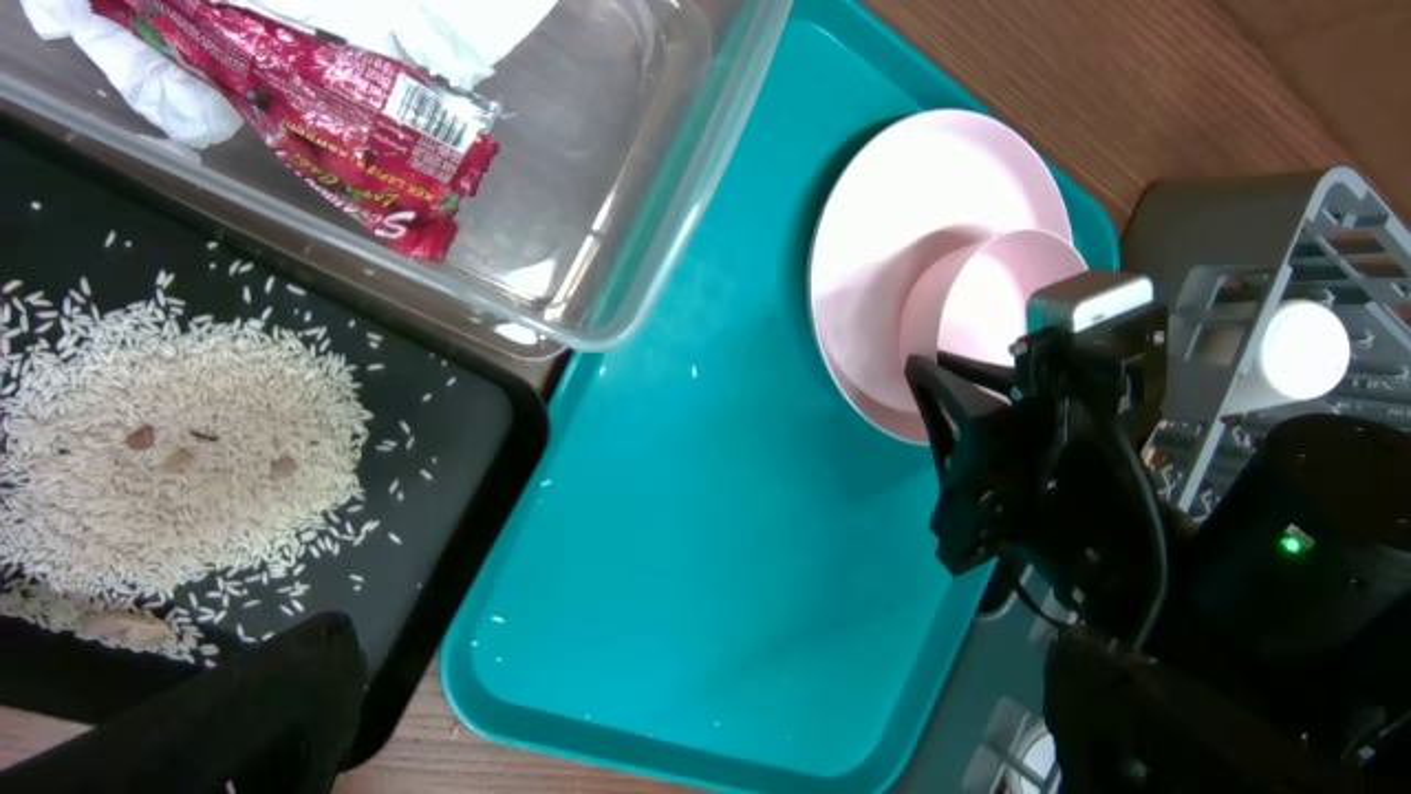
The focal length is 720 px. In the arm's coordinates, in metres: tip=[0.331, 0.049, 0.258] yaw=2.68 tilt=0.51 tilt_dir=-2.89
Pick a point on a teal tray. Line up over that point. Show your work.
Teal tray: pixel (702, 640)
Where the gripper would land: (487, 400)
Error right in the image ≈ 0.112 m
Error up in the image ≈ -0.139 m
Image right, in the arm's axes = (cos(yaw), sin(yaw)) = (cos(2.68), sin(2.68)) = (-0.895, 0.445)
Image up, in the arm's axes = (-sin(yaw), cos(yaw)) = (-0.445, -0.895)
Move = error right × image right + error up × image up = 0.112 × (-0.895, 0.445) + (-0.139) × (-0.445, -0.895) = (-0.038, 0.174) m
Target = tip + move = (0.331, 0.049) + (-0.038, 0.174) = (0.293, 0.223) m
Length of the move = √((-0.038)² + 0.174²) = 0.178 m
Lined up already (within 0.02 m)? 0.178 ≥ 0.02, so no
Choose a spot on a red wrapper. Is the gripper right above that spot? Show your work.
Red wrapper: pixel (380, 135)
Where the gripper would land: (487, 400)
Error right in the image ≈ -0.041 m
Error up in the image ≈ 0.109 m
Image right, in the arm's axes = (cos(yaw), sin(yaw)) = (cos(2.68), sin(2.68)) = (-0.895, 0.445)
Image up, in the arm's axes = (-sin(yaw), cos(yaw)) = (-0.445, -0.895)
Move = error right × image right + error up × image up = -0.041 × (-0.895, 0.445) + 0.109 × (-0.445, -0.895) = (-0.012, -0.116) m
Target = tip + move = (0.331, 0.049) + (-0.012, -0.116) = (0.319, -0.067) m
Length of the move = √((-0.012)² + (-0.116)²) = 0.117 m
Lined up (within 0.02 m)? 0.117 ≥ 0.02, so no
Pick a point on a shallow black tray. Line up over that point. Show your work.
Shallow black tray: pixel (71, 680)
Where the gripper would land: (487, 400)
Error right in the image ≈ -0.165 m
Error up in the image ≈ -0.107 m
Image right, in the arm's axes = (cos(yaw), sin(yaw)) = (cos(2.68), sin(2.68)) = (-0.895, 0.445)
Image up, in the arm's axes = (-sin(yaw), cos(yaw)) = (-0.445, -0.895)
Move = error right × image right + error up × image up = -0.165 × (-0.895, 0.445) + (-0.107) × (-0.445, -0.895) = (0.195, 0.022) m
Target = tip + move = (0.331, 0.049) + (0.195, 0.022) = (0.526, 0.071) m
Length of the move = √(0.195² + 0.022²) = 0.196 m
Lined up already (within 0.02 m)? 0.196 ≥ 0.02, so no
